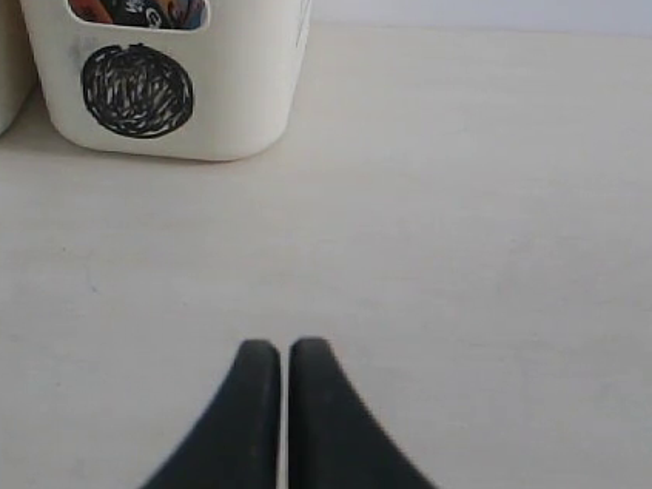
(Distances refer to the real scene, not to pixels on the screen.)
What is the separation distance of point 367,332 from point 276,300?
0.162 feet

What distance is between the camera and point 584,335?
38.2 centimetres

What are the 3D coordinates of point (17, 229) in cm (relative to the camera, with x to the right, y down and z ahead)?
(-17.3, -0.9, 42.1)

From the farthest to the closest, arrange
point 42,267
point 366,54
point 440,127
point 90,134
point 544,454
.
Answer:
point 366,54 > point 440,127 > point 90,134 > point 42,267 > point 544,454

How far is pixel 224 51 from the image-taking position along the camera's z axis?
0.420 m

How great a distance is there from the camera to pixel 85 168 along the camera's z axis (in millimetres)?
469

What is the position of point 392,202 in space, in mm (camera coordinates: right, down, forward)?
(40, -25, 458)

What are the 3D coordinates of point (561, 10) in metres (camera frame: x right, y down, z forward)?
(0.199, -0.198, 0.642)

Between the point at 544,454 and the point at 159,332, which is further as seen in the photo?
the point at 159,332

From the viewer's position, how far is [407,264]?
41.6 centimetres

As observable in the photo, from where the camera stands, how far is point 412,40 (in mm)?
641

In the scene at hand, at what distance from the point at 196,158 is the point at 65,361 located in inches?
6.55

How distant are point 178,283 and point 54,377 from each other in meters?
0.079

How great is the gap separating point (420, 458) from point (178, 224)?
19.2 cm

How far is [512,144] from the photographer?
1.694 ft

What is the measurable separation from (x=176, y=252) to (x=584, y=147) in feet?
0.938

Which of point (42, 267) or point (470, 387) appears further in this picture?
point (42, 267)

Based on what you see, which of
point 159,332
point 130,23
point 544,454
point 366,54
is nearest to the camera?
point 544,454

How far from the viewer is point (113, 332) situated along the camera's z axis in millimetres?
366

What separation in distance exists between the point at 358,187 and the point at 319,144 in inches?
2.15

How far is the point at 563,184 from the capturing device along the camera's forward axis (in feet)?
1.586

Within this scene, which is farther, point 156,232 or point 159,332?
point 156,232

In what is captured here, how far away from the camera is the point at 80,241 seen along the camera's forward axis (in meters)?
0.416
